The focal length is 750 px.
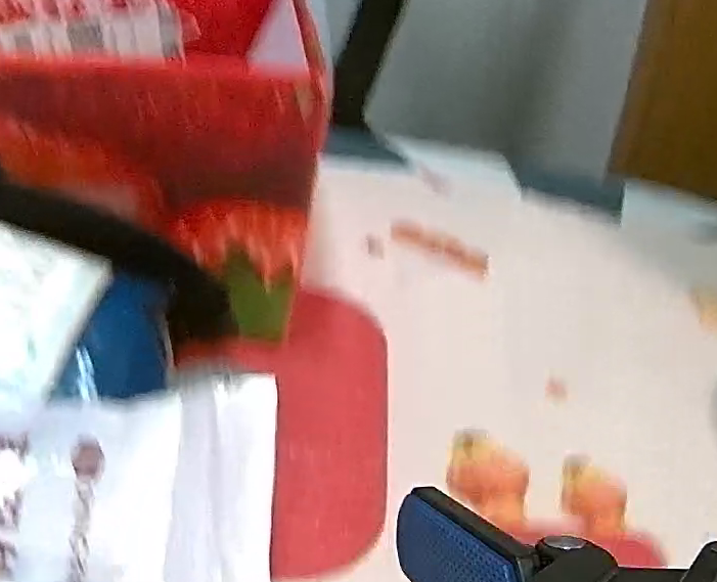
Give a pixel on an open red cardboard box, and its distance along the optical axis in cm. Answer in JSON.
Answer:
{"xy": [21, 112], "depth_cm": 27.1}

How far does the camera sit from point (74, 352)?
24.0 centimetres

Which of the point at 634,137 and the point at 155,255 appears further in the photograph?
the point at 634,137

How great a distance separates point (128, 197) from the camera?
0.978 ft

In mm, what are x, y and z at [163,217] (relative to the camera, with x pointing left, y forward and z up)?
(80, 305, 31)

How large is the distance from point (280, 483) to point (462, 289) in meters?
0.18

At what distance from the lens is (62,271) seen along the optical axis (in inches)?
10.21

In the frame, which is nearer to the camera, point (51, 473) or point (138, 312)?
point (51, 473)

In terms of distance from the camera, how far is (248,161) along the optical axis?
0.30m

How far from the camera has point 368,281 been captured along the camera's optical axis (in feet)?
1.33

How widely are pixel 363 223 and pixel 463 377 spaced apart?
142 millimetres

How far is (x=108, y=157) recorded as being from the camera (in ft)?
0.94

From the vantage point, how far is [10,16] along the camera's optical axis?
448 millimetres

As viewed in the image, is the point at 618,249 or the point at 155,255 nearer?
the point at 155,255

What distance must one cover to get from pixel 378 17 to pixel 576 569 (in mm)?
979

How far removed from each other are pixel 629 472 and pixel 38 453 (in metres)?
0.24

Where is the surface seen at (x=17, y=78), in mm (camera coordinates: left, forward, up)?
(127, 263, 84)

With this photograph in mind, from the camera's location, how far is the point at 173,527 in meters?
0.21
